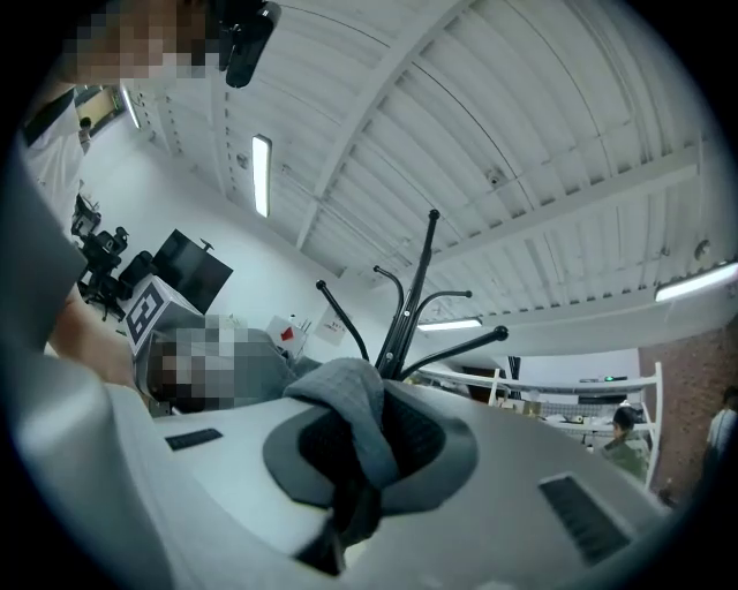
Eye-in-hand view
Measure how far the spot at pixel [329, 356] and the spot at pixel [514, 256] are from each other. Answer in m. 2.82 metres
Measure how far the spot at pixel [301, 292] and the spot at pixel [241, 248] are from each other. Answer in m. 1.27 metres
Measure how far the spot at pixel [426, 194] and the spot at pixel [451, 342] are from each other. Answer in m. 3.00 metres
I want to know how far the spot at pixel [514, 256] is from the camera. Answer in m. 1.44 metres
